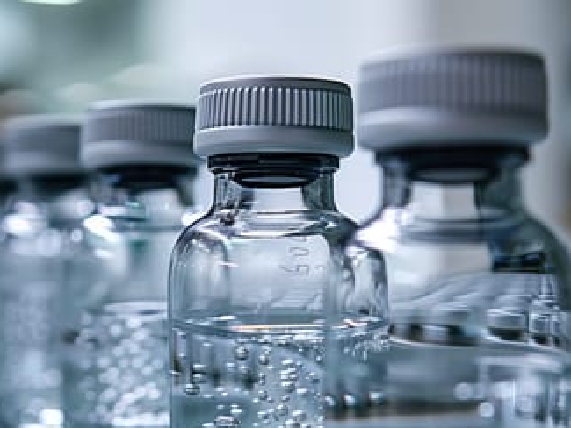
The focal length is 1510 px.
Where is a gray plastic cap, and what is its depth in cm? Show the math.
Position in the image: (452, 99)
Opposite edges: (361, 104), (547, 93)
Apparent size = sqrt((547 - 361)**2 + (104 - 93)**2) = 186 px
Real size ~ 1.9 cm
Depth = focal length * real size / apparent size = 1510 * 1.9 / 186 = 15.4 cm
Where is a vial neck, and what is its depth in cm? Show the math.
Position in the image: (454, 183)
Opposite edges: (383, 185), (519, 181)
Apparent size = sqrt((519 - 383)**2 + (185 - 181)**2) = 136 px
Real size ~ 1.5 cm
Depth = focal length * real size / apparent size = 1510 * 1.5 / 136 = 16.7 cm
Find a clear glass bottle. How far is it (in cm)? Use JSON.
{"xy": [257, 313], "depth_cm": 19.7}
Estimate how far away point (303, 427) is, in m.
0.188
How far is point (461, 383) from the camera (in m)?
0.168
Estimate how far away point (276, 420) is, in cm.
19.0
